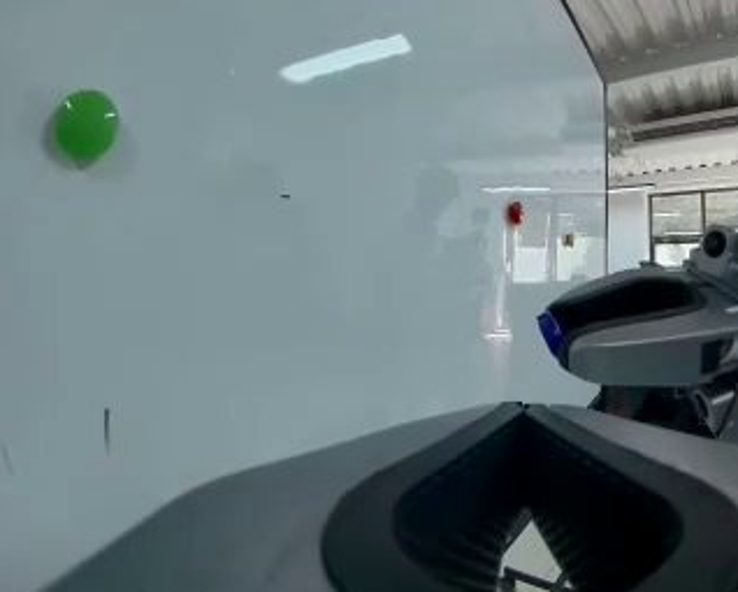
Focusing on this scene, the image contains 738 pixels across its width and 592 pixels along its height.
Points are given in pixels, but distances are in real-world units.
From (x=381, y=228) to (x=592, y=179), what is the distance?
0.682 m

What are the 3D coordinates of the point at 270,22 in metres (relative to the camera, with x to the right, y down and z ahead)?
(-0.075, -0.161, 0.190)

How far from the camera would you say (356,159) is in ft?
0.830

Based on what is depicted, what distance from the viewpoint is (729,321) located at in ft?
0.370

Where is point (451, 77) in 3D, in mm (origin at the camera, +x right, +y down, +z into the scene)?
(69, -221, 309)

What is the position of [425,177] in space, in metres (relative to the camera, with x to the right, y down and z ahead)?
(0.047, -0.106, 0.304)

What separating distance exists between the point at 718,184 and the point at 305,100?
19.710 feet

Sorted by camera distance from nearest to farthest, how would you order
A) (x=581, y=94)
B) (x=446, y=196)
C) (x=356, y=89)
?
(x=356, y=89)
(x=446, y=196)
(x=581, y=94)

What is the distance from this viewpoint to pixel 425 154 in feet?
0.987

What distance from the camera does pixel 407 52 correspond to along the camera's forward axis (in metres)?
0.267

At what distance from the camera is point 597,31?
1763 millimetres

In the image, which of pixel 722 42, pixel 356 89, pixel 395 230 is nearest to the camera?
pixel 356 89

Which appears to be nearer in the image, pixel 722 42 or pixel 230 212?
pixel 230 212

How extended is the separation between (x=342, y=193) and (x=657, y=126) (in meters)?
4.165

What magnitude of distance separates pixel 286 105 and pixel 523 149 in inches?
13.71

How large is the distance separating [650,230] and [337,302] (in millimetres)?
5963

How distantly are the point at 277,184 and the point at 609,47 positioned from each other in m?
3.168

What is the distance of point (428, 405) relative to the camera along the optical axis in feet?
1.088

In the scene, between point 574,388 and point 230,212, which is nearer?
point 230,212

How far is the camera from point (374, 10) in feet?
0.775

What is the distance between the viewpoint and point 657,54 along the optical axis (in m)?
1.671

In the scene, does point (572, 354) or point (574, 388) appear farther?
point (574, 388)

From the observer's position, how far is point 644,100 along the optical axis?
8.206 ft
